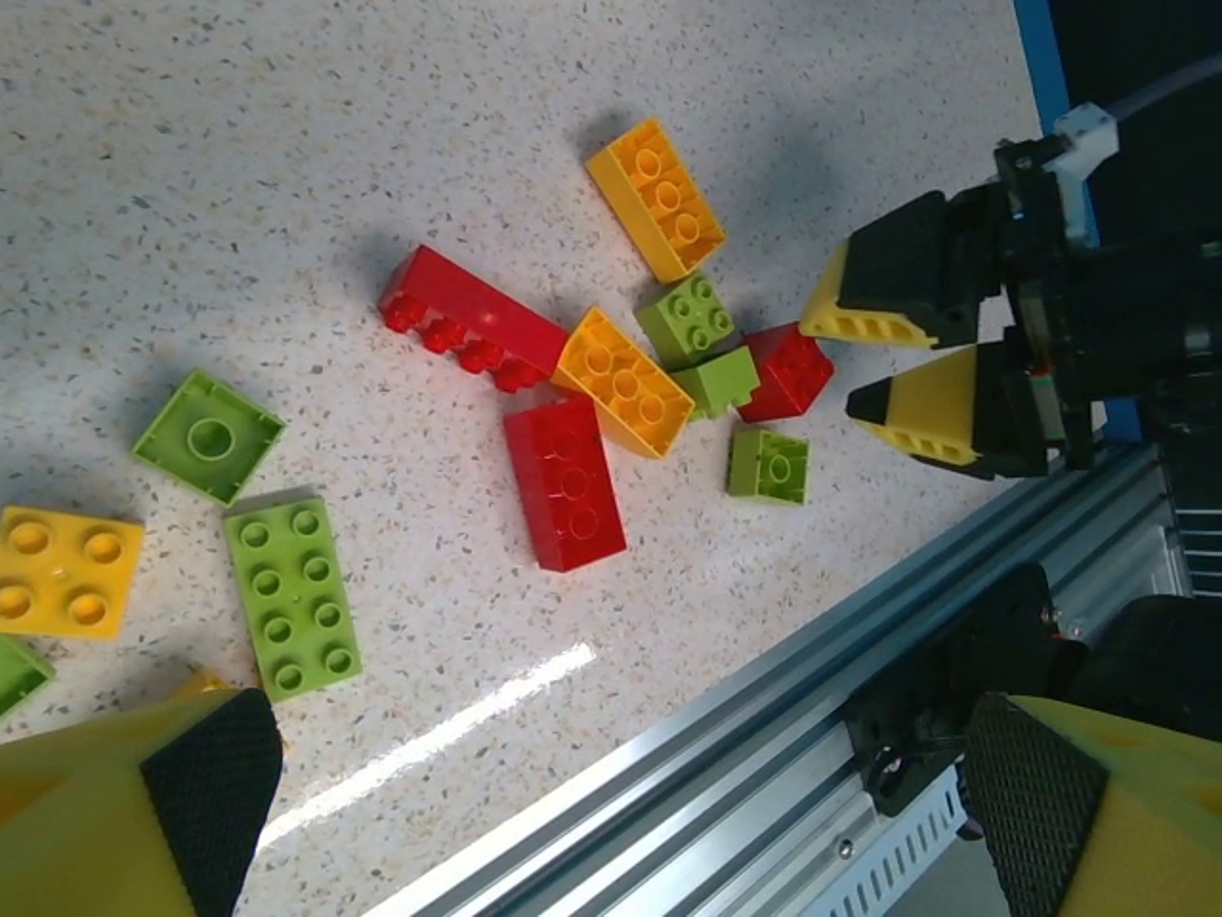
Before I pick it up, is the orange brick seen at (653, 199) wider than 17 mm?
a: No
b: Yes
b
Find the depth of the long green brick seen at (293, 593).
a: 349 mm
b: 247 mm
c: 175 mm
b
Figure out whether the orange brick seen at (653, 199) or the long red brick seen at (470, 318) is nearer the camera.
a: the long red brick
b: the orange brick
a
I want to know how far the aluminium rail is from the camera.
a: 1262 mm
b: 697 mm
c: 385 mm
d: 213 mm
c
